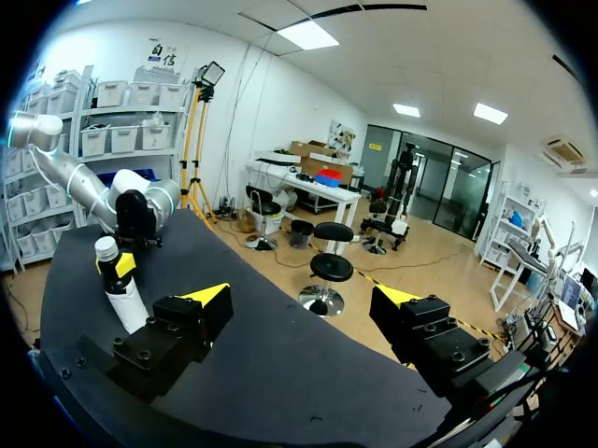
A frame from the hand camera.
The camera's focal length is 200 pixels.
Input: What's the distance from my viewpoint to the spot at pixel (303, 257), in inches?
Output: 83.1 in
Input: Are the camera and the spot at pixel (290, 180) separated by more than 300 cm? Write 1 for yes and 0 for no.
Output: 0
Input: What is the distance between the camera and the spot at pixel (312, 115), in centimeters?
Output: 341.8 cm
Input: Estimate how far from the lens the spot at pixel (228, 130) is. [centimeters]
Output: 233.0 cm
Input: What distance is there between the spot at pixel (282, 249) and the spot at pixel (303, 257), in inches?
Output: 9.9 in
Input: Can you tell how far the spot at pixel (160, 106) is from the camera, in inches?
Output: 47.5 in
